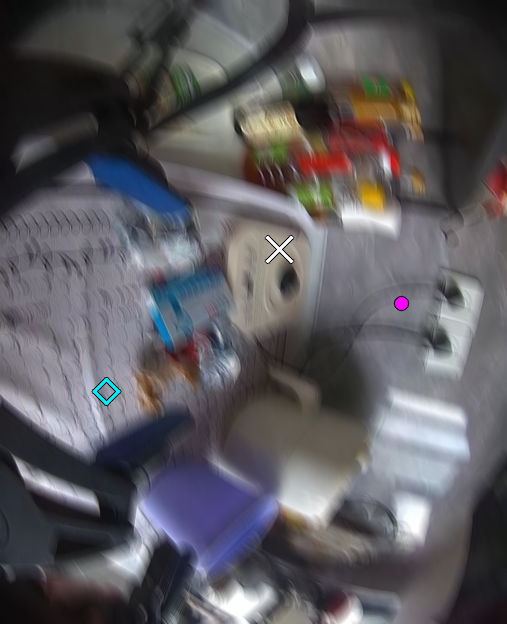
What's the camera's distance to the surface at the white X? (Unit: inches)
15.4 inches
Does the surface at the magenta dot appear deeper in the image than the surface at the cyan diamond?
yes
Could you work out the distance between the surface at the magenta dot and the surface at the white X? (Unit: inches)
9.9 inches
